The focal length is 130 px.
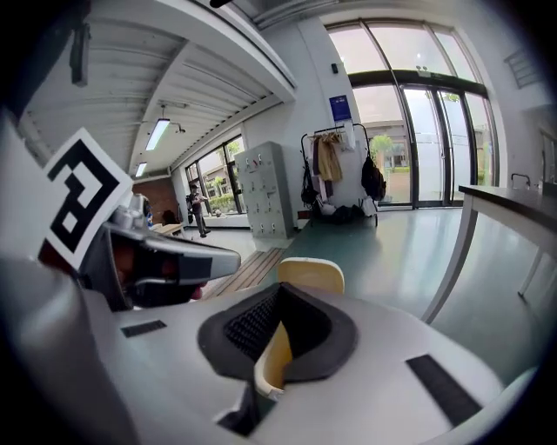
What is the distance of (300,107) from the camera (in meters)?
1.96

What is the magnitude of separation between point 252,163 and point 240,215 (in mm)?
1815

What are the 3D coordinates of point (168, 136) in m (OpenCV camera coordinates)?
(-2.693, -1.975, 2.289)

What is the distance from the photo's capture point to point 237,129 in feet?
9.02

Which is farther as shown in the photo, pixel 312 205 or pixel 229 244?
pixel 229 244

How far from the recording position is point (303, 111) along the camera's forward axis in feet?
6.47

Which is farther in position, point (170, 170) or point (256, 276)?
point (170, 170)

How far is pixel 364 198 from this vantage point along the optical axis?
1.76 metres

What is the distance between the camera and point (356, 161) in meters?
1.88

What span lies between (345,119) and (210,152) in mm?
3870

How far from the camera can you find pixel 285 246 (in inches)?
90.09

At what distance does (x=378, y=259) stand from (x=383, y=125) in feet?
7.45

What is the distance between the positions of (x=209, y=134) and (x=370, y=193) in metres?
3.97

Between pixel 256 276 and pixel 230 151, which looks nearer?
pixel 256 276

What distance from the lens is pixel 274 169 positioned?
2.17 metres

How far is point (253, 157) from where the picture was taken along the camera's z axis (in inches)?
89.04

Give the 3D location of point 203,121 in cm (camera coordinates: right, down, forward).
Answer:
(-173.5, -218.8, 232.8)

